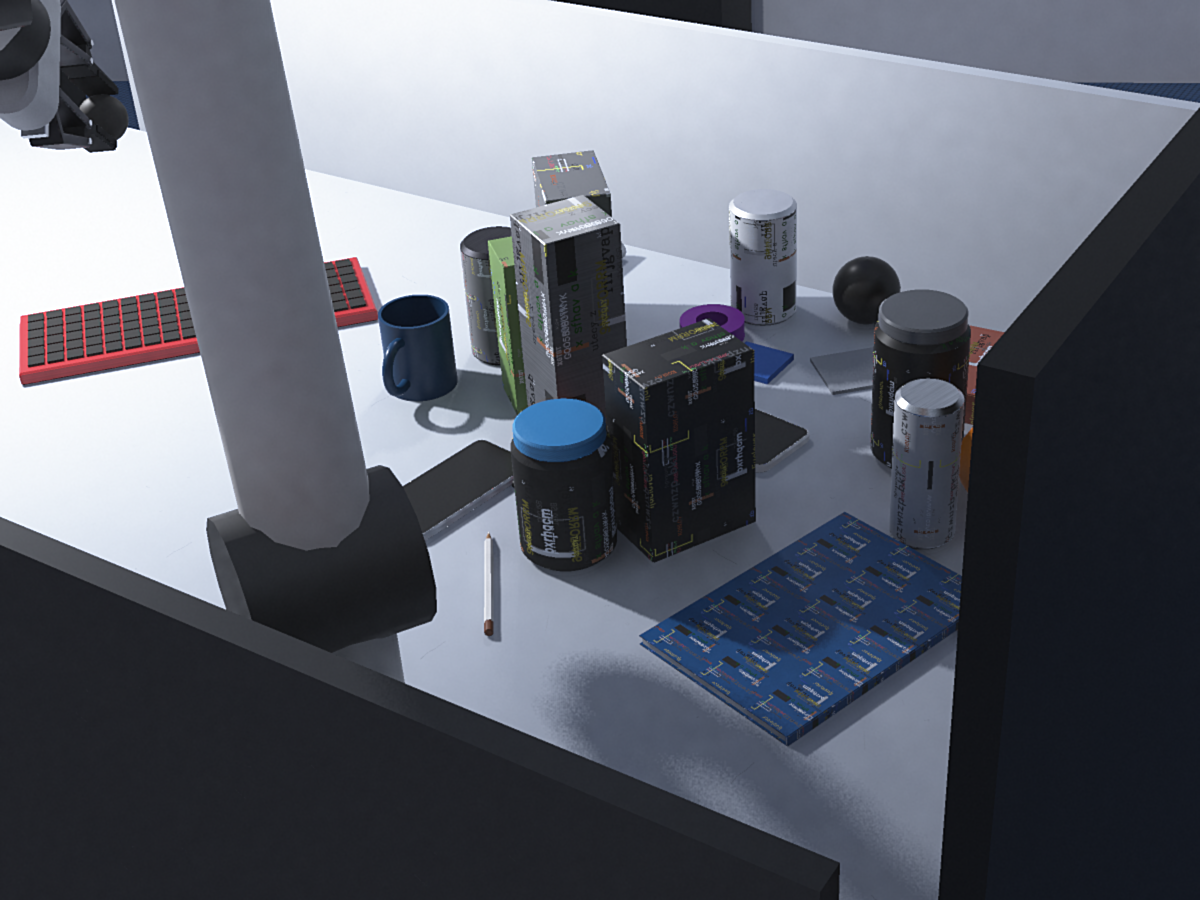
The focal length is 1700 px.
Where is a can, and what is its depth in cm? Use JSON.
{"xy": [763, 256], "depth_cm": 165.3}
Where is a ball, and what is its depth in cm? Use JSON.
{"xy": [107, 114], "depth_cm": 136.6}
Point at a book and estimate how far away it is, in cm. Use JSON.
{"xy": [812, 626], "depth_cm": 129.0}
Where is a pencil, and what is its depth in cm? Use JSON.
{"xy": [488, 587], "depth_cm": 135.7}
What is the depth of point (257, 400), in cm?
99.2
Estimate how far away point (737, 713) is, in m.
1.227
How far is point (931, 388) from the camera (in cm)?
132.8
